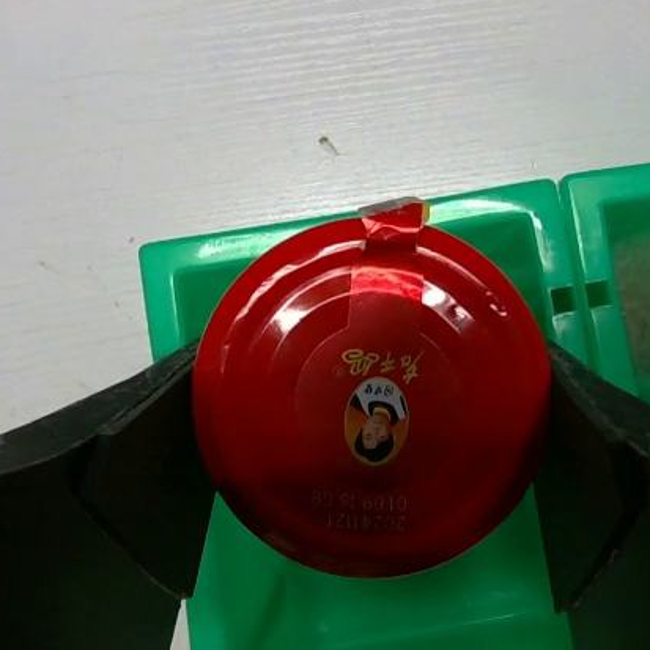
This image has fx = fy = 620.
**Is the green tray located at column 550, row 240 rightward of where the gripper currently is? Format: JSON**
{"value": true}

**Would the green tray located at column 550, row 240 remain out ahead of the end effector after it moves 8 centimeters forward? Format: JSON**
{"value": false}

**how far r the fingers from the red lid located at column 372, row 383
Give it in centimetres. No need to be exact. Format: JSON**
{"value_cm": 4}

